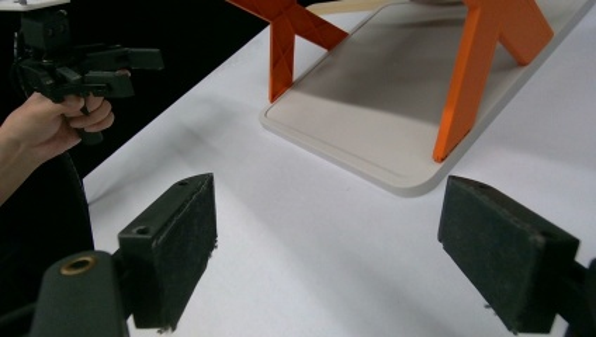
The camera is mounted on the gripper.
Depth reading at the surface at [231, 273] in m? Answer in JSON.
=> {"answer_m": 0.247}
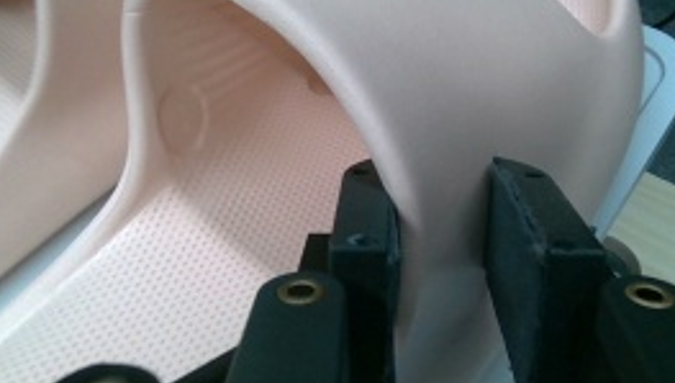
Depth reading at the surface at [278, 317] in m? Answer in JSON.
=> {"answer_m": 0.065}
